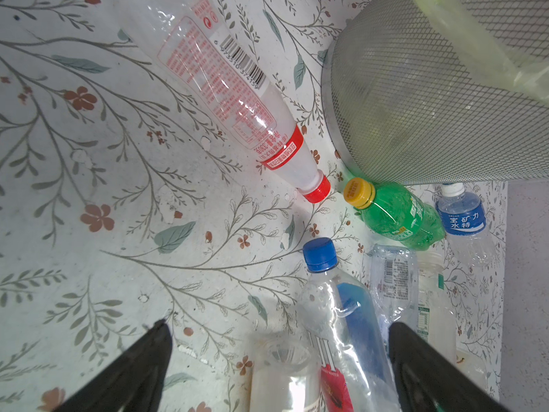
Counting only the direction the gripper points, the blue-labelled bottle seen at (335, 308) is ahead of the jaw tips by 8 cm.
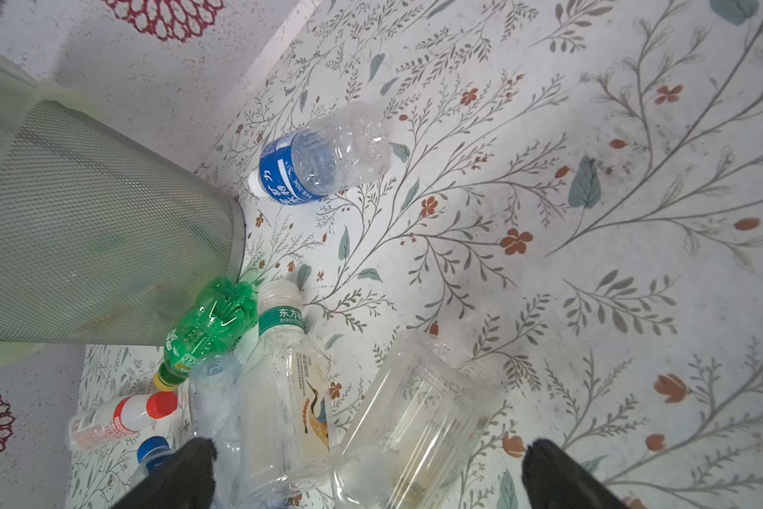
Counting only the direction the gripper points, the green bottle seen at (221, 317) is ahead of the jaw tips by 23 cm.
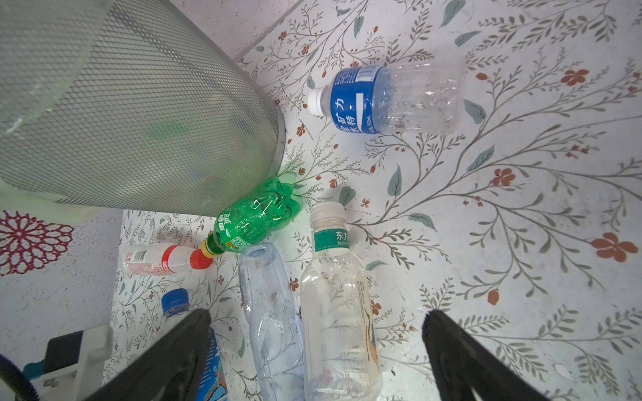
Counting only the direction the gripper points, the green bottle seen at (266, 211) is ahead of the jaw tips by 18 cm.
